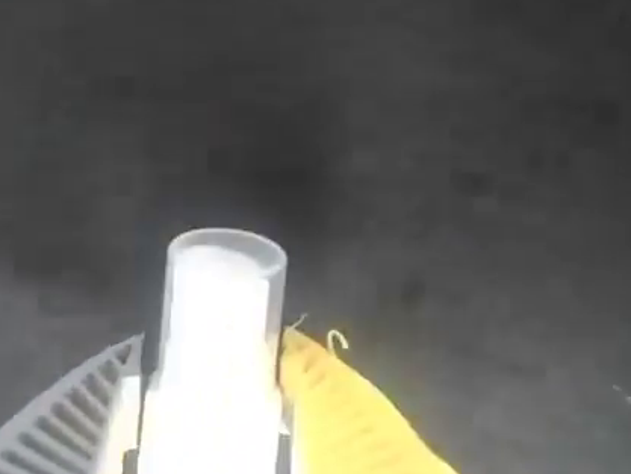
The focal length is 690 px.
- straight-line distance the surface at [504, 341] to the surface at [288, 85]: 7.1 cm
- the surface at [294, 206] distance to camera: 13.1 cm
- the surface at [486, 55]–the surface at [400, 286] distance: 4.6 cm
